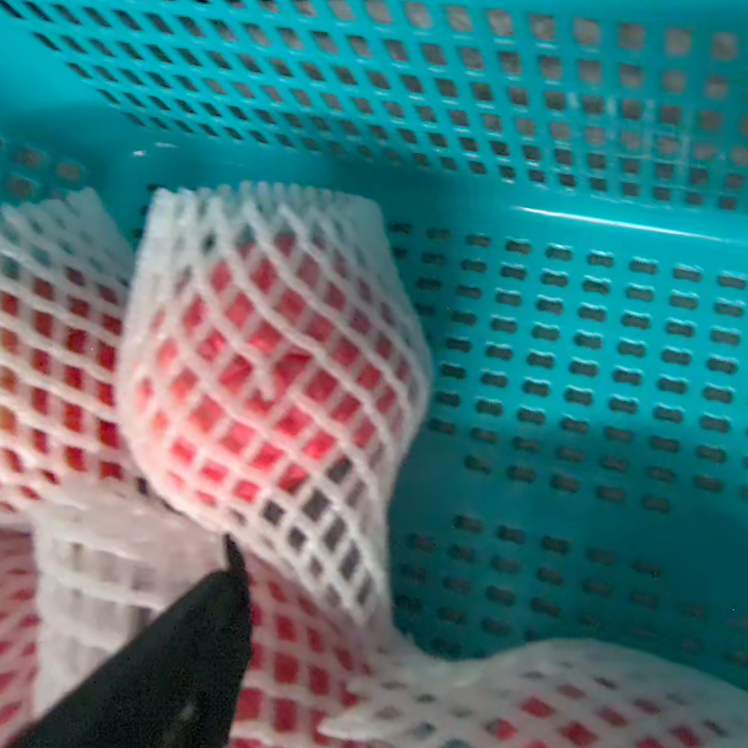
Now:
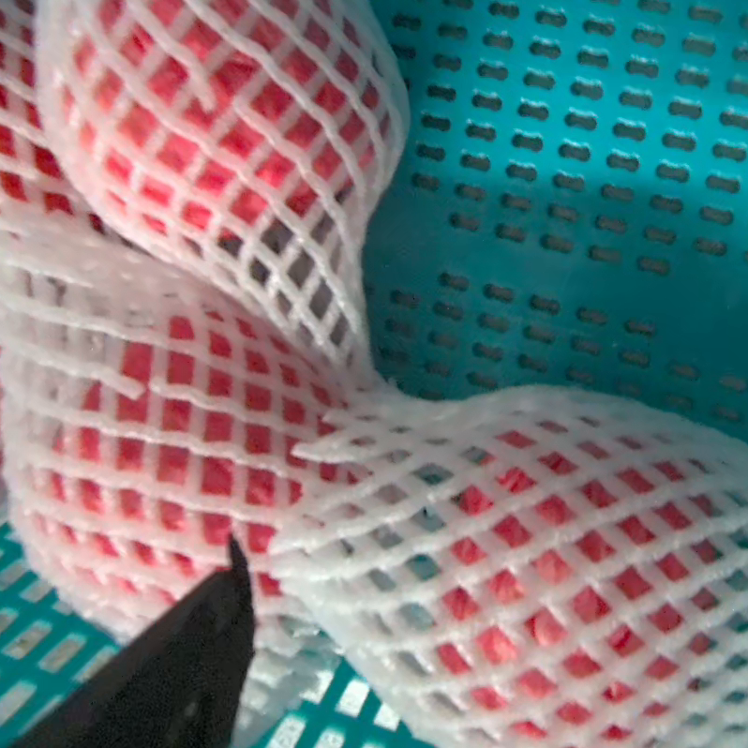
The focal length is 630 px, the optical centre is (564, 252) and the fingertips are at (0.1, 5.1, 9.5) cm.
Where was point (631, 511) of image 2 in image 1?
out of view
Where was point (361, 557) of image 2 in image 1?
out of view
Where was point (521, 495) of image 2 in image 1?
out of view
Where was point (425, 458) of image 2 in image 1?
[449, 733]
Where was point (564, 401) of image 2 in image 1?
[582, 660]
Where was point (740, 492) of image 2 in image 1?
out of view
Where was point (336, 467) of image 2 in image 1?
[359, 744]
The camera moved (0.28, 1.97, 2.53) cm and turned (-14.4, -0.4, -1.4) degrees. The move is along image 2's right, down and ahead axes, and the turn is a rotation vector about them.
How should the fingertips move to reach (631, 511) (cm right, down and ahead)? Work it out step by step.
In image 1: out of view, so can't triangulate
Depth ≈ 12.8 cm
Right of the camera ≈ 1.4 cm
Down from the camera ≈ 4.9 cm
From the fingertips = (right, down, depth) − fingertips = (1.4, 4.9, 12.8) − (0.1, 5.1, 9.5) = (1.3, -0.2, 3.3) cm
If I closed now, would that point be between the fingertips? no
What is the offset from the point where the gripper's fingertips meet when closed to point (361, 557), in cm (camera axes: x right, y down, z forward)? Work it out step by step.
In image 1: out of view, so can't triangulate
Depth ≈ 12.5 cm
Right of the camera ≈ -4.0 cm
Down from the camera ≈ 5.6 cm
From the fingertips = (right, down, depth) − fingertips = (-4.0, 5.6, 12.5) − (0.1, 5.1, 9.5) = (-4.1, 0.5, 3.0) cm
If I closed now, would that point be between the fingertips? no
